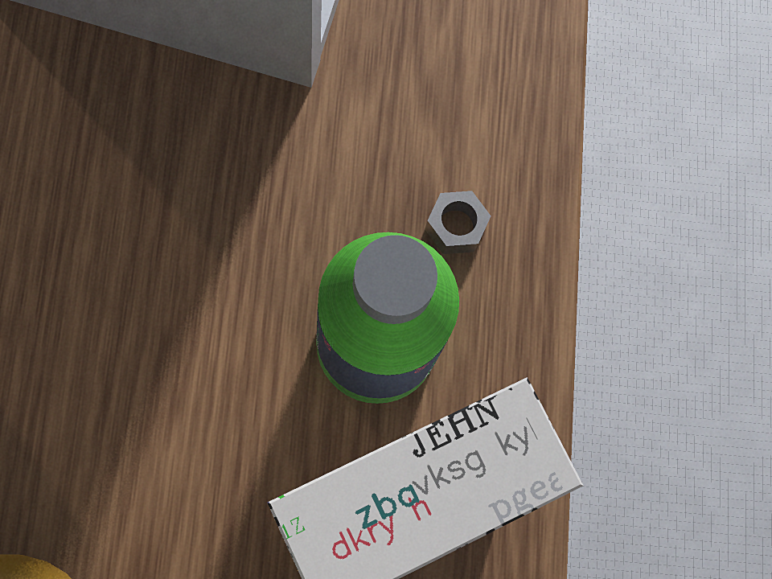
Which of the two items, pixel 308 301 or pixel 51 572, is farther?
pixel 308 301

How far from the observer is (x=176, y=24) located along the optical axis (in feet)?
1.759

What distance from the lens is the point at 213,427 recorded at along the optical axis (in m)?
0.517

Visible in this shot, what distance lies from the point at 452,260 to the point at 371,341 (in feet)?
0.391

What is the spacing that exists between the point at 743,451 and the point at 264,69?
1017mm

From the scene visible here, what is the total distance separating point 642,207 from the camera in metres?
1.468

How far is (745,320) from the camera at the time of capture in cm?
143.9

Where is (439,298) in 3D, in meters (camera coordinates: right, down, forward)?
(0.020, 0.003, 0.437)

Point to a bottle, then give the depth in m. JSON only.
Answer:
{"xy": [384, 316], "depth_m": 0.416}

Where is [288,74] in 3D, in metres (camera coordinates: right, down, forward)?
(-0.047, -0.103, 0.554)

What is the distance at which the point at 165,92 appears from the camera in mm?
556

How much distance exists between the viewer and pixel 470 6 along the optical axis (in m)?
0.578

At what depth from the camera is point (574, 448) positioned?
1.385 m

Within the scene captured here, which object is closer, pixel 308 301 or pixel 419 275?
pixel 419 275

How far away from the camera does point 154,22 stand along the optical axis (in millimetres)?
540

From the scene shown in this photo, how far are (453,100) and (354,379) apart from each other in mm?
161

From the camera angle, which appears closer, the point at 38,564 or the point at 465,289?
the point at 38,564

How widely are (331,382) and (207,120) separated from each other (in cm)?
14.0
